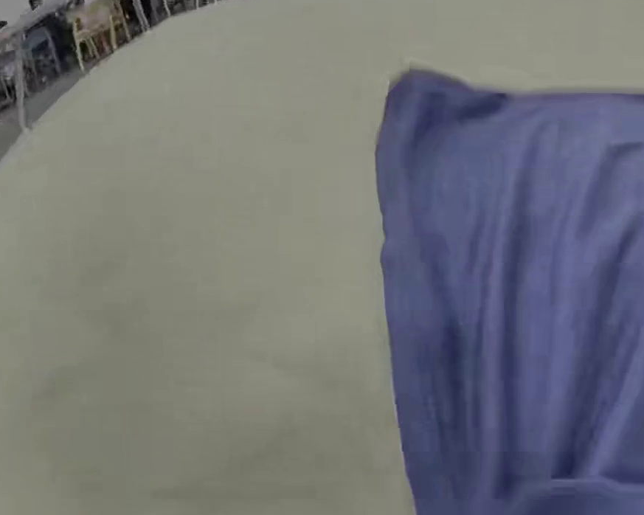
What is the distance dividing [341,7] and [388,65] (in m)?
0.390

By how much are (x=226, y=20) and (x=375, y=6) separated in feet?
1.262

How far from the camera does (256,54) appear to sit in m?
0.587

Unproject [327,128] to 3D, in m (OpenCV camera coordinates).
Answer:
(0.000, -0.111, 0.362)

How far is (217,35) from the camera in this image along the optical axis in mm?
790

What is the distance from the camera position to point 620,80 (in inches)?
14.38

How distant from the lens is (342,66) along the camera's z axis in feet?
1.545

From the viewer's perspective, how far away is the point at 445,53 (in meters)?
0.454

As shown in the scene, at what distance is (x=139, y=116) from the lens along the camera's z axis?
21.09 inches

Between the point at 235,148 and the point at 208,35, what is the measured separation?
598 mm

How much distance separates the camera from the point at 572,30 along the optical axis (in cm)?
50.2

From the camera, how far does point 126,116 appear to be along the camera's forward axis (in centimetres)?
55.5

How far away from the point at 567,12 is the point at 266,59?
0.508 meters

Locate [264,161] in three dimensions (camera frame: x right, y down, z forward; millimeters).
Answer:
(-50, -80, 353)

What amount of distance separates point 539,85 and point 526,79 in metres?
0.018

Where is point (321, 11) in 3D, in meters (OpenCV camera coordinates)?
(-0.034, -0.467, 0.739)

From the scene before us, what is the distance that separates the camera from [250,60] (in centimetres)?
57.1

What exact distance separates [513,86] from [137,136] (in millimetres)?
411
